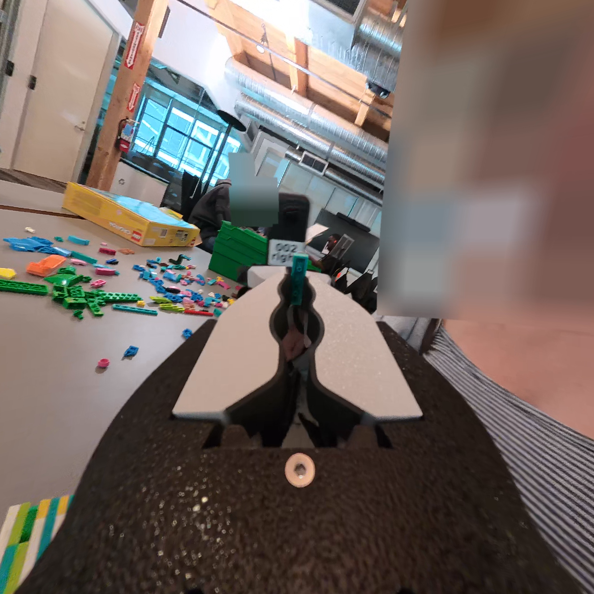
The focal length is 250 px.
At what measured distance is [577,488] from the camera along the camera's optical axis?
0.147 m

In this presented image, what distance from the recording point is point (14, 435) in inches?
5.46

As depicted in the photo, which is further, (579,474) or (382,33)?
(382,33)

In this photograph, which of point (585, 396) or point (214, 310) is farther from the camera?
point (214, 310)

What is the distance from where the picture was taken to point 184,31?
12.498 feet

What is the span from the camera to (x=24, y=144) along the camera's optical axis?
3.310m

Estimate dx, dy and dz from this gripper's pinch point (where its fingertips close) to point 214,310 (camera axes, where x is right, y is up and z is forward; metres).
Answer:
(-0.136, -0.032, 0.269)

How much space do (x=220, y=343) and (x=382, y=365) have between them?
0.173 feet

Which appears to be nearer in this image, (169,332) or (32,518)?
(32,518)

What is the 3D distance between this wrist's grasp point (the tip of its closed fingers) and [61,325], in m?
0.238

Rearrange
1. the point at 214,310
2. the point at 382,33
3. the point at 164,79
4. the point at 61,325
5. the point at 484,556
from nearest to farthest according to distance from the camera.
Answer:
the point at 484,556 → the point at 61,325 → the point at 214,310 → the point at 382,33 → the point at 164,79

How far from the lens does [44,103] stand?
3309 millimetres

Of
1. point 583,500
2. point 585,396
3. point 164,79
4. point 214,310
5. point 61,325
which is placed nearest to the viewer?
point 583,500

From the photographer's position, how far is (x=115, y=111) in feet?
9.367

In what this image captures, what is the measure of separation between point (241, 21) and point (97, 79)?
233.6cm

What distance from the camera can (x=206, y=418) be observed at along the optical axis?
0.063 meters

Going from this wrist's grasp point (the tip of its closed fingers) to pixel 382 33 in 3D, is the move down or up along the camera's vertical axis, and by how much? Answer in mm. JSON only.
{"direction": "up", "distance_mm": 2190}

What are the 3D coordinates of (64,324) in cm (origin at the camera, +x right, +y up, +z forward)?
(-21.8, -2.5, 23.3)

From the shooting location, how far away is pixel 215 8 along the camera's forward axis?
3.514m

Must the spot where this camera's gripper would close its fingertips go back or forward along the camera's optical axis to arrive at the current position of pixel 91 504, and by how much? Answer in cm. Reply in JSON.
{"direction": "back", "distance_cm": 9.6}

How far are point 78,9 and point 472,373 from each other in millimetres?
5604

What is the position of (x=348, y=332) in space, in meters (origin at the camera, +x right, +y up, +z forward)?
(0.019, -0.013, 0.089)

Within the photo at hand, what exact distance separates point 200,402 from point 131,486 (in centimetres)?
2.0

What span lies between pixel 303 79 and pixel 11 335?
5.553 m

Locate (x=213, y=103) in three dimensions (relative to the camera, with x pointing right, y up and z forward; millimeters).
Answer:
(-1586, 3676, 4741)

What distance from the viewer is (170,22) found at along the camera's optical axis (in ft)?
12.401

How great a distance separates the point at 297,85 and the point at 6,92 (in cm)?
380.2
